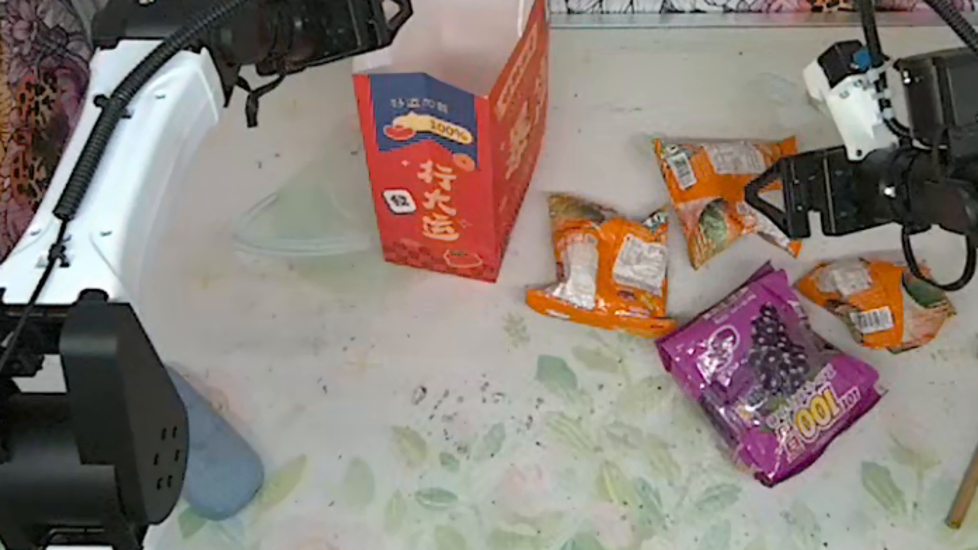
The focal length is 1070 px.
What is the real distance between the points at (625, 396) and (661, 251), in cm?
14.2
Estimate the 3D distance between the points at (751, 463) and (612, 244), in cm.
23.5
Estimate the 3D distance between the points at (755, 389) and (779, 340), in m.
0.045
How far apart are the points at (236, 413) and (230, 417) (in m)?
0.006
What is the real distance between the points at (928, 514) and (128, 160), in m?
0.689
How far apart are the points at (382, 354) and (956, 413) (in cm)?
51.2
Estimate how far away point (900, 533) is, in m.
0.873
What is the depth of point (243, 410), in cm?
93.9
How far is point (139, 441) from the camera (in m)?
0.491
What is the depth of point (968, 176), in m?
0.684
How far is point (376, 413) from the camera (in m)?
0.942
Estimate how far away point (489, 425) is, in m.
0.927
